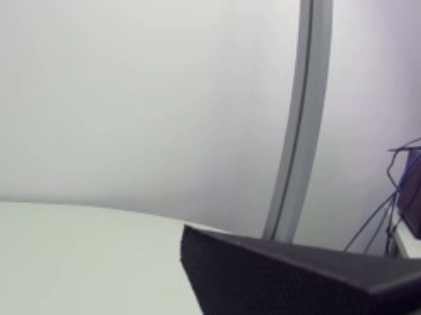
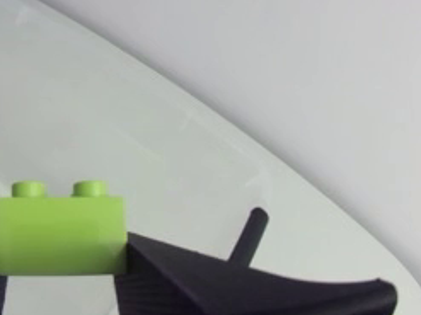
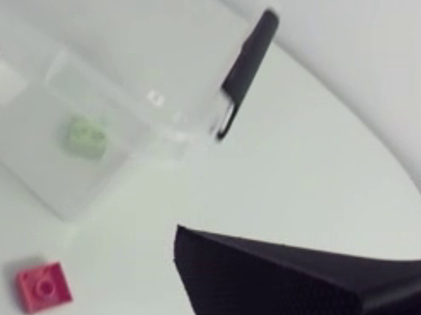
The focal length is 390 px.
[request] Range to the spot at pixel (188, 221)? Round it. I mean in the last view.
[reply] ~35 cm.
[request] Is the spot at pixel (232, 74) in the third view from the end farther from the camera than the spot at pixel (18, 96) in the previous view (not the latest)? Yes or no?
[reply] Yes.
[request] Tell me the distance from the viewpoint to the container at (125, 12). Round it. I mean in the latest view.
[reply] ~31 cm.
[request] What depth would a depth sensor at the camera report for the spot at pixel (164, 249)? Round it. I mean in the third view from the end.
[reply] ~67 cm.
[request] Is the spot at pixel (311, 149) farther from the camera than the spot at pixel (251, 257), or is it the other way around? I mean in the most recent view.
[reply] The spot at pixel (311, 149).
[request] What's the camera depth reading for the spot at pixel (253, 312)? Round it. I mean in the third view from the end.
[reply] ~8 cm.
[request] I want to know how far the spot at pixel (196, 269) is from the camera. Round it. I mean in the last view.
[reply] ~10 cm.
